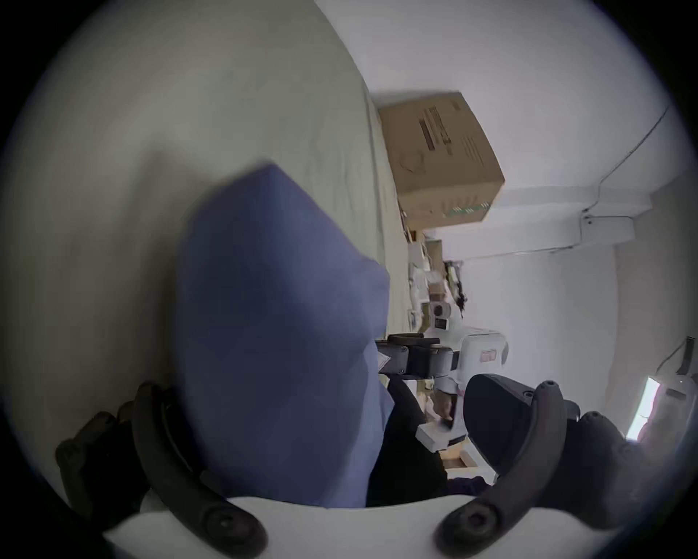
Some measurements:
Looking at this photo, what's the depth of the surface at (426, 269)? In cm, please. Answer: About 96.5 centimeters.
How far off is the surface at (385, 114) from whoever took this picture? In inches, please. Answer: About 34.1 inches.
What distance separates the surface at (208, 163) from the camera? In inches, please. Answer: About 2.9 inches.
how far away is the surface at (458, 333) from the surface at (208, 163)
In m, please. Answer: About 0.306 meters.
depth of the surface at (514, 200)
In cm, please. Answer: About 184.2 centimeters.
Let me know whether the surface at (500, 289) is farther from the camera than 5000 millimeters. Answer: Nope.
